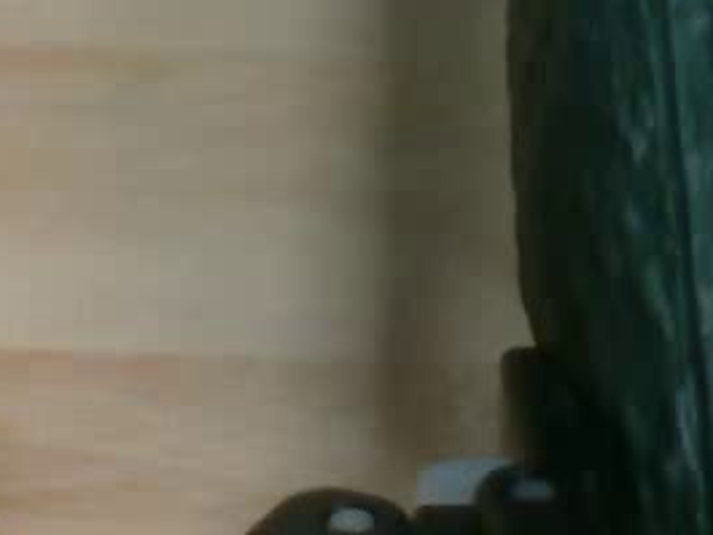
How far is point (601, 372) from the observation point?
160mm

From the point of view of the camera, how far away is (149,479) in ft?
0.797

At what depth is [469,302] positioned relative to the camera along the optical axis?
0.809 ft

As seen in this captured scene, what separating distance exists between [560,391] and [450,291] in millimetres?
84

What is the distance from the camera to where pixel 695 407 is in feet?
0.511

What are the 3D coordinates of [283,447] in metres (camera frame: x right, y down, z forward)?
(-0.011, 0.027, 0.244)

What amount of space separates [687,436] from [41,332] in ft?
0.392

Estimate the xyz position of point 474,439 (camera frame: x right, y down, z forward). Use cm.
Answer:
(1.8, 2.6, 24.4)

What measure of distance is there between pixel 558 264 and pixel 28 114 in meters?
0.113

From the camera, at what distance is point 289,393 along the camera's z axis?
245 mm

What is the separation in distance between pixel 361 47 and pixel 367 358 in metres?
0.049

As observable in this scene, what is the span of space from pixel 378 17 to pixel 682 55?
3.87 inches

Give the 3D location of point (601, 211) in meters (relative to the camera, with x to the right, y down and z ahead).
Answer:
(0.024, -0.006, 0.162)

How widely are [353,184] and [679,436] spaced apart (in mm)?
103

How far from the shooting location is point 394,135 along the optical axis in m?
0.250

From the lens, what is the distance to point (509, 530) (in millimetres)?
129

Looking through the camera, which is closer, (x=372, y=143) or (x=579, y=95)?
(x=579, y=95)

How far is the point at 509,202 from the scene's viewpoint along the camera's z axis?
249mm

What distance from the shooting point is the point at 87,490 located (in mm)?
242

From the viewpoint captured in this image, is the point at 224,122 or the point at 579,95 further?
the point at 224,122
